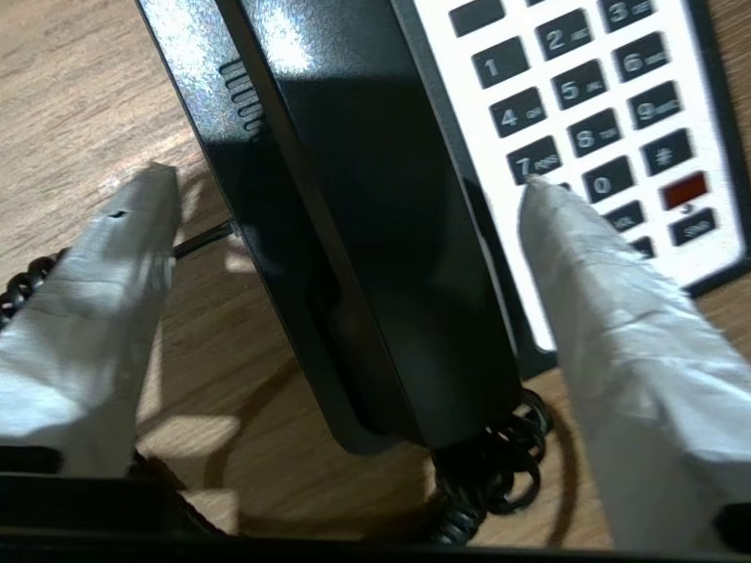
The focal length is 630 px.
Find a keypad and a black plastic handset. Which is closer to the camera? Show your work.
Keypad: pixel (520, 111), depth ≈ 18.7 cm
Black plastic handset: pixel (282, 18), depth ≈ 14.7 cm
Comparison: 14.7 < 18.7
Closer to the camera: black plastic handset
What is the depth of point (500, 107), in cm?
18.6
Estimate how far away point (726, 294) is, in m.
0.235
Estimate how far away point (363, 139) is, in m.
0.155
